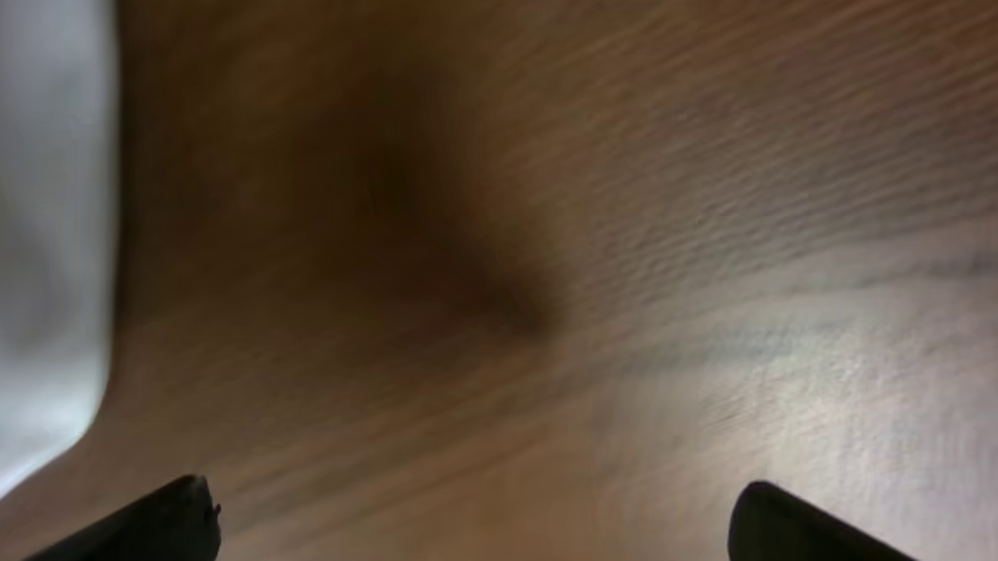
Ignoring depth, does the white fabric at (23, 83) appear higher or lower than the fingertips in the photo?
higher
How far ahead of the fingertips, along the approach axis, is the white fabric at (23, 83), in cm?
5.6
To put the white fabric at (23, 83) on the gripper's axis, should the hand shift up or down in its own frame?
up
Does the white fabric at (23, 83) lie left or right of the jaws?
left
